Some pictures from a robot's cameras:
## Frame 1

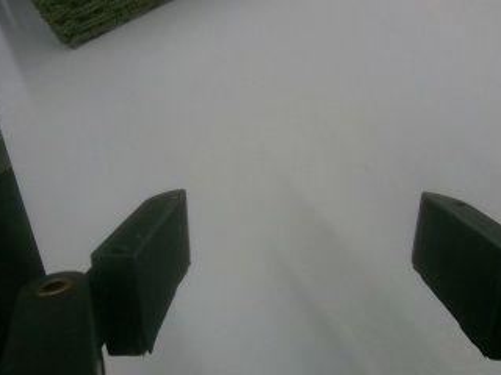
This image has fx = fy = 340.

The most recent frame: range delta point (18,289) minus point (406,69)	4.0 cm
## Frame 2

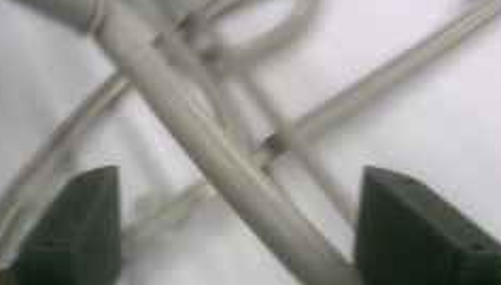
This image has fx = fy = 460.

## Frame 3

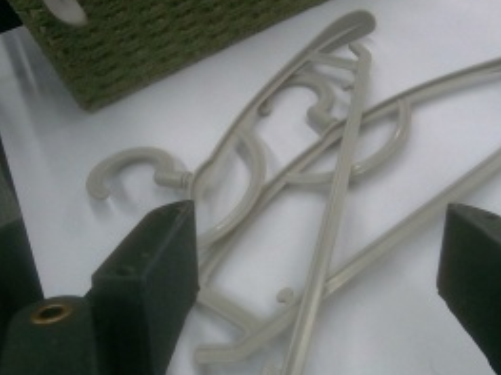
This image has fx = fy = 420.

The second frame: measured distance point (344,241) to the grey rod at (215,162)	13.0 cm
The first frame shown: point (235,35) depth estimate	29.6 cm
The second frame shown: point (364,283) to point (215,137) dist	4.6 cm
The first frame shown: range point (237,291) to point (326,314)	4.8 cm
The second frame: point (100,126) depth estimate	23.5 cm
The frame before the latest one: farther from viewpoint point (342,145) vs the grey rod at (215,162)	point (342,145)
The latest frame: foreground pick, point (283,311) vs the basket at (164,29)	point (283,311)
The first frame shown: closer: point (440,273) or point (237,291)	point (440,273)
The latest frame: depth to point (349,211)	28.1 cm
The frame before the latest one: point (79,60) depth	25.4 cm
